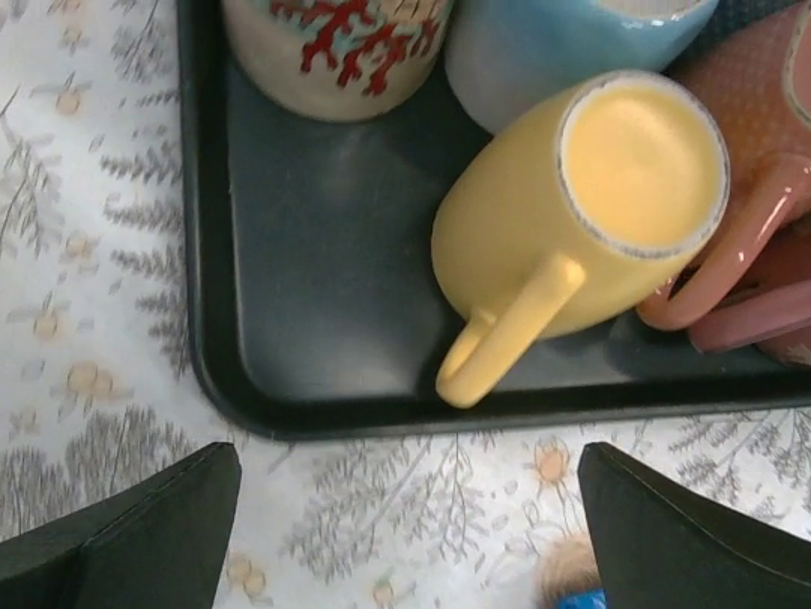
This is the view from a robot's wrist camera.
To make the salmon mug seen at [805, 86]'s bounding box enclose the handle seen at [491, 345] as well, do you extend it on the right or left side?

left

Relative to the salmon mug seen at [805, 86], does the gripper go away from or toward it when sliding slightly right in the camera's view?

toward

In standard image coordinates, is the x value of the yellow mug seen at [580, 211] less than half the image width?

no

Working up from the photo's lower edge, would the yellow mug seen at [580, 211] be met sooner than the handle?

no

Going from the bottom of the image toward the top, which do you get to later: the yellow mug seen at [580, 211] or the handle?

the yellow mug

